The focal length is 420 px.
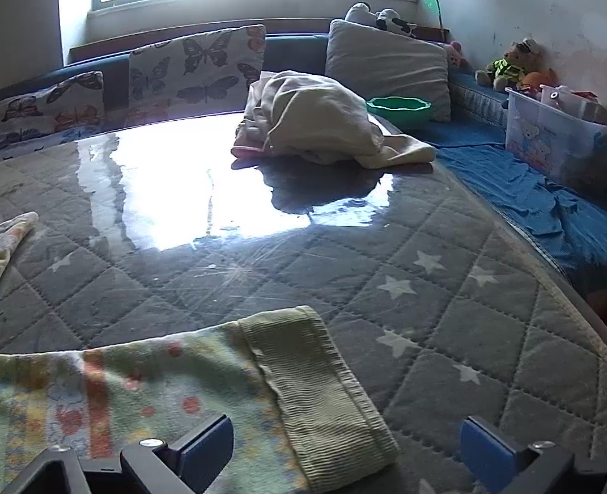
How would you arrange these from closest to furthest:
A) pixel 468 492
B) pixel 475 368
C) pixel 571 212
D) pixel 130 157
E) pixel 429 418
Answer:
pixel 468 492 → pixel 429 418 → pixel 475 368 → pixel 130 157 → pixel 571 212

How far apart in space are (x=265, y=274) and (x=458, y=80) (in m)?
1.928

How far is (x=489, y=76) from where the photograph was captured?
5.505ft

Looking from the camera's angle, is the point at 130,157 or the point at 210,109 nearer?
the point at 130,157

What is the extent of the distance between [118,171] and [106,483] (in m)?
0.428

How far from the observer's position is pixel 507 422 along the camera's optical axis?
6.43 inches

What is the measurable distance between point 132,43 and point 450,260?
221.6cm

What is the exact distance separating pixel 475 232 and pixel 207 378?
0.757 ft

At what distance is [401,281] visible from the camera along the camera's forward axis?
256 mm

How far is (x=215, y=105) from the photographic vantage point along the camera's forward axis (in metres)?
1.699

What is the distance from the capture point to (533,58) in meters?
1.514

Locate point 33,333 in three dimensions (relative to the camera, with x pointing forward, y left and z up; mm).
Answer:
(219, 169, -45)

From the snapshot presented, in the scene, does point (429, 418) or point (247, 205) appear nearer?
point (429, 418)

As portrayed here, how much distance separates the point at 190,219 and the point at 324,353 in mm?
185

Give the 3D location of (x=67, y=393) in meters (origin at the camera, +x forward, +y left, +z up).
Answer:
(0.176, 0.119, -0.066)

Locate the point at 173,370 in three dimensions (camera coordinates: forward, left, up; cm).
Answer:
(18.8, 6.3, -5.7)

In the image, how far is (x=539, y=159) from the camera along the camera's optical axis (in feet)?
4.179

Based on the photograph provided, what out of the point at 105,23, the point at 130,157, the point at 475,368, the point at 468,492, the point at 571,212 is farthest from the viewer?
the point at 105,23

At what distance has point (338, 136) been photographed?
399mm

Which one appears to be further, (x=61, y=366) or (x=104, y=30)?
(x=104, y=30)

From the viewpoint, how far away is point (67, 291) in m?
0.254

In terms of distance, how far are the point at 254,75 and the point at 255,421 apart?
5.831 ft

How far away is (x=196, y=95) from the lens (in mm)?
1690
